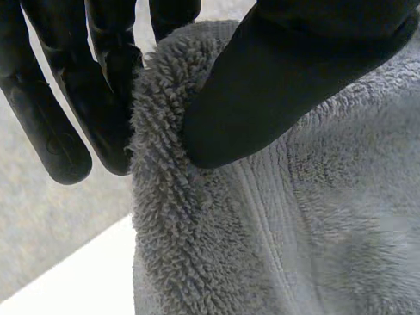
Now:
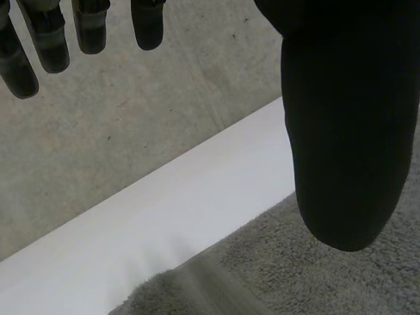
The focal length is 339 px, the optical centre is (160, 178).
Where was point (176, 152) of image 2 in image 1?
[111, 222]
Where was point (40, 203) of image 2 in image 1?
out of view
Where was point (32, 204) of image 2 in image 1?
out of view
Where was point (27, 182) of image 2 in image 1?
out of view
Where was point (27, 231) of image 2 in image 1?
out of view
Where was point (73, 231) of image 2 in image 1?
[20, 305]
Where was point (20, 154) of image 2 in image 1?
out of view
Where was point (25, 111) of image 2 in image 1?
out of view
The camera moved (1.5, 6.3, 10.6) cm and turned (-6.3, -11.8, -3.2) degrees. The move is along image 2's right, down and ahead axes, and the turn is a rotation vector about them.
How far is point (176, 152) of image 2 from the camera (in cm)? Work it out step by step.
Same point in image 1: (111, 222)
Lens distortion: small
With the camera's turn undone = (111, 222) rotated by (6.3, 11.8, 3.2) degrees = (180, 183)
Disparity in y = 183 - 152 = 31 px
Pixels from centre = 183 - 178 = 5 px
Depth = (focal length * move down - pixels from centre * move ahead) / disparity = (339 * 6.3 - 5 * 10.6) / 31 = (2135.7 - 53) / 31 = 2082.7 / 31 = 67.2 cm
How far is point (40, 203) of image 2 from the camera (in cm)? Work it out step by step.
Same point in image 1: out of view, so can't triangulate
Depth ~ 63.8 cm
